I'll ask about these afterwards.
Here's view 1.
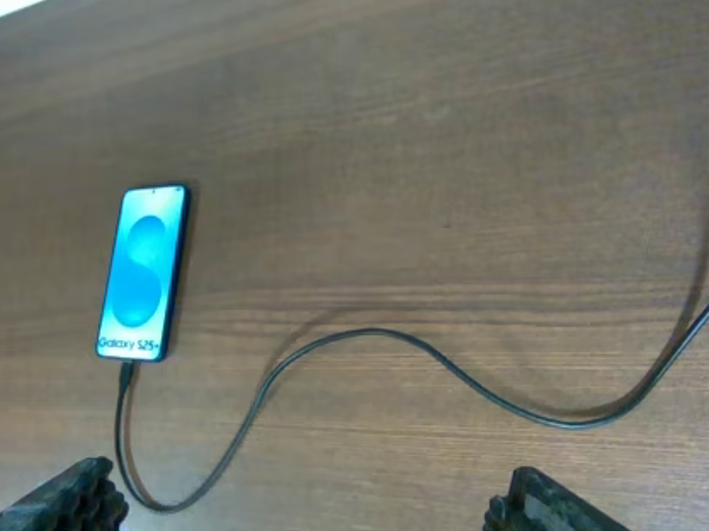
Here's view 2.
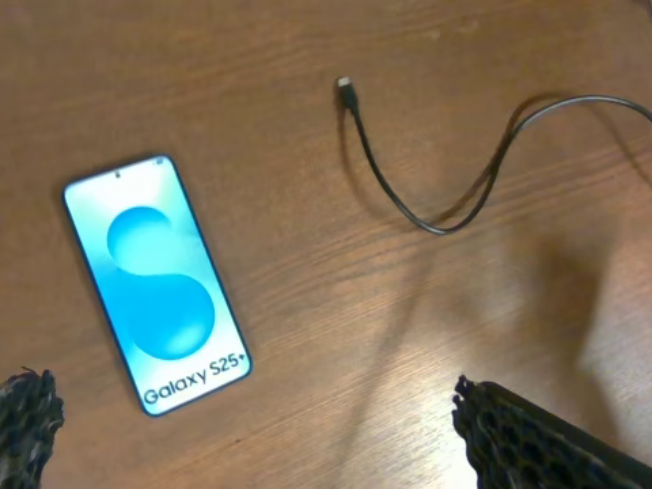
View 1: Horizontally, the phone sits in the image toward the left.
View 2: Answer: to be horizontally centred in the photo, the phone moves right.
